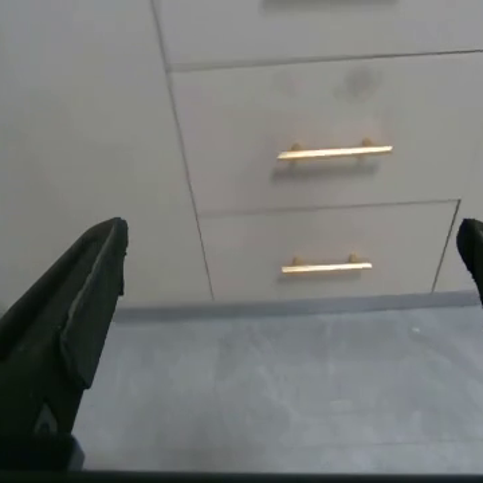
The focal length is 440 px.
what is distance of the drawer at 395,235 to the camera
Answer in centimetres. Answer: Estimated at 73.3 cm.
